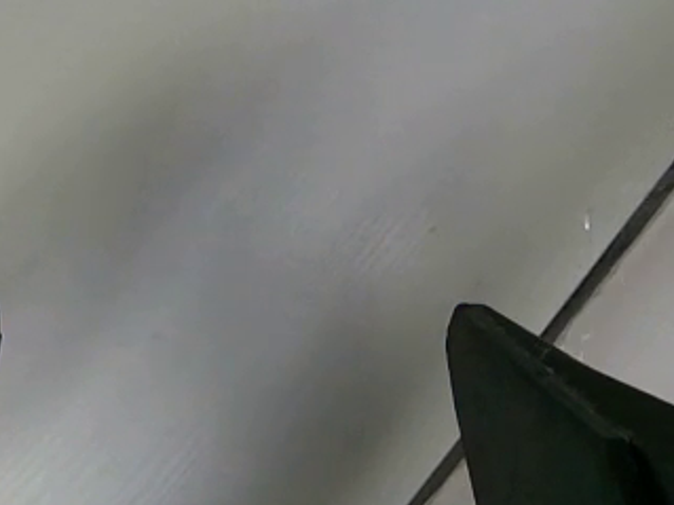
est. distance pixel [55, 389] to pixel [311, 343] (cm) = 8.8
est. distance pixel [260, 379] to pixel [453, 108] (cm) = 12.2
est. distance pixel [495, 406] to pixel [288, 372] (cm) = 17.2
camera-nearest of pixel [529, 260] and pixel [495, 406] = pixel [495, 406]
